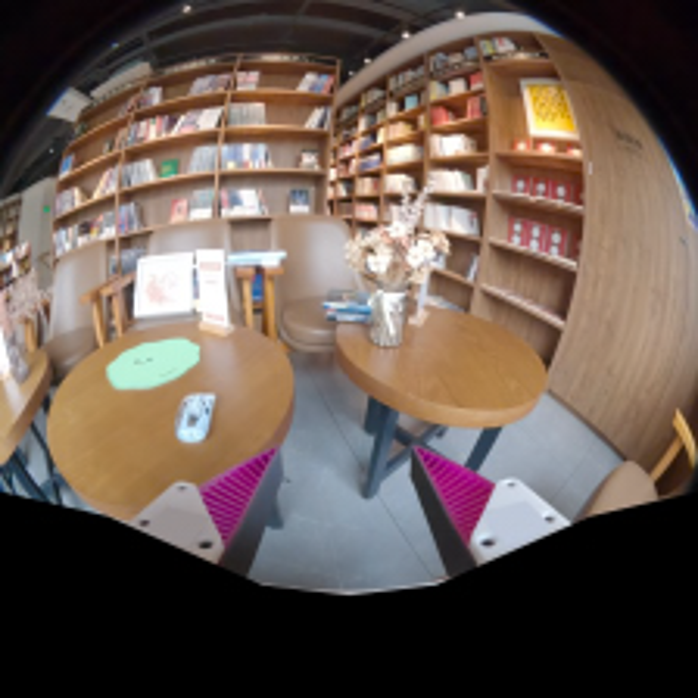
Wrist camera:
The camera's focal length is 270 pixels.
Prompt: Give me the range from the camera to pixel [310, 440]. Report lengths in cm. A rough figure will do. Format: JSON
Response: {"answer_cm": 107}

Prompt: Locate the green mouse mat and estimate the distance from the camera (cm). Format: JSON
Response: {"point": [151, 366], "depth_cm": 48}

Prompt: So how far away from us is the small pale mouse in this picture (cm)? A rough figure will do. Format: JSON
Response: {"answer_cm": 36}

